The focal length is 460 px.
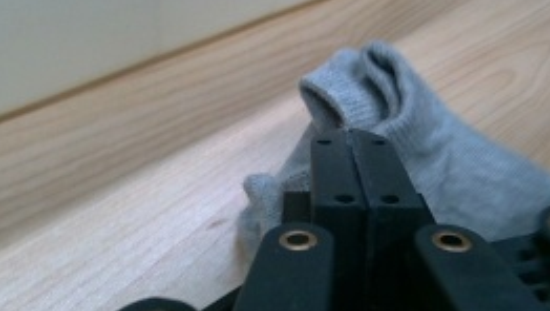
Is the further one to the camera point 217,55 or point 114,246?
point 217,55

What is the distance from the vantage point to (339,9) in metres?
0.221

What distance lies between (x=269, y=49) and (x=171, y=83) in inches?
1.81

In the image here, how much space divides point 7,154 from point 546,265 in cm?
14.6

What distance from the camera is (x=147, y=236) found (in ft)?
0.433

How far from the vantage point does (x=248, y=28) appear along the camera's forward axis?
0.199 m

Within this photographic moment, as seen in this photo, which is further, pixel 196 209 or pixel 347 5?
pixel 347 5

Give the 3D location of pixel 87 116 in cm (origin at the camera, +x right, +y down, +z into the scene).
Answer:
(-6.3, -1.3, 15.6)

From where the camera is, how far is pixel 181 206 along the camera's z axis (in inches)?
5.50

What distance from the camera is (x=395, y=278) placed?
0.071 m

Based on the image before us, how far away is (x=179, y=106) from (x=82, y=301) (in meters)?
0.073

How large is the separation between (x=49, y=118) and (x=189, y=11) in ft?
0.198

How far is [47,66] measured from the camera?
0.470 ft

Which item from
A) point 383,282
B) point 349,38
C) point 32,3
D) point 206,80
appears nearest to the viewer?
point 383,282

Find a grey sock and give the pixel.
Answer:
(425,143)

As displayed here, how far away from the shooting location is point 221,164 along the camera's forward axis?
152 mm

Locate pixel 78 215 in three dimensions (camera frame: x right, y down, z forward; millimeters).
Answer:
(-56, 17, 133)

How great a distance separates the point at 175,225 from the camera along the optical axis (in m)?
0.135
